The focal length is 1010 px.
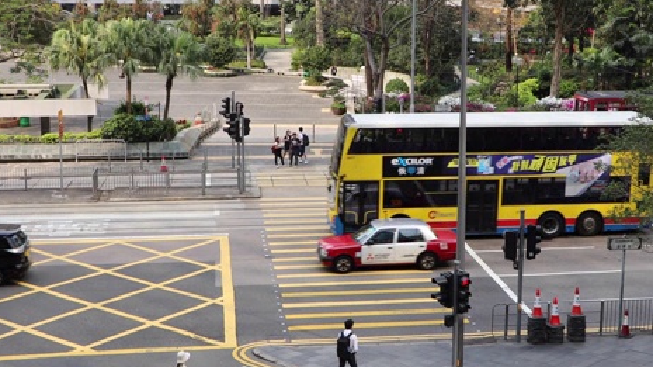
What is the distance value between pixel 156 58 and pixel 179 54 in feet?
3.67

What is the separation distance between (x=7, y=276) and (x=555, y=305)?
48.8 ft

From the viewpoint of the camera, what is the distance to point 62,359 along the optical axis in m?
22.7

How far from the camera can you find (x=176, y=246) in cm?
3276

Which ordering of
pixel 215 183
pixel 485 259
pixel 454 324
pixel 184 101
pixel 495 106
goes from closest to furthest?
1. pixel 454 324
2. pixel 485 259
3. pixel 215 183
4. pixel 495 106
5. pixel 184 101

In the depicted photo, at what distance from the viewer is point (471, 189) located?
33025 millimetres

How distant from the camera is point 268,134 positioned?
55.4 m

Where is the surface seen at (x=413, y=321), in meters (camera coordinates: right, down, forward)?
(2.21, 3.50, 25.56)

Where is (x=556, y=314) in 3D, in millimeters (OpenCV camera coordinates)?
(5578, 3164, 24211)

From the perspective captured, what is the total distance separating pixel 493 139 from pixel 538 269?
4.80m

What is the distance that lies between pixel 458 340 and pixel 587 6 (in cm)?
4231

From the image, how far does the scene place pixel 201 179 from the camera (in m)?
41.8

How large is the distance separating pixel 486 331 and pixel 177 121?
33.1 metres

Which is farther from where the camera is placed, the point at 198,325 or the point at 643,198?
the point at 198,325

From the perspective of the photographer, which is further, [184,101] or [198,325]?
[184,101]

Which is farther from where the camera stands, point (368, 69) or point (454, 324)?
point (368, 69)

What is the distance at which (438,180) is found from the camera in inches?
1285

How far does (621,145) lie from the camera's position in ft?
71.1

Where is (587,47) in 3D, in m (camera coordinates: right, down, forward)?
(20.62, -10.76, 79.08)

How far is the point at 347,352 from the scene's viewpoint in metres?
20.5

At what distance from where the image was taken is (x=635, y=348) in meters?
23.3

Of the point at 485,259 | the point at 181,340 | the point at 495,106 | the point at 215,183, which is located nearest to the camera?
the point at 181,340

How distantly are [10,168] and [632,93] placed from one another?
30146mm
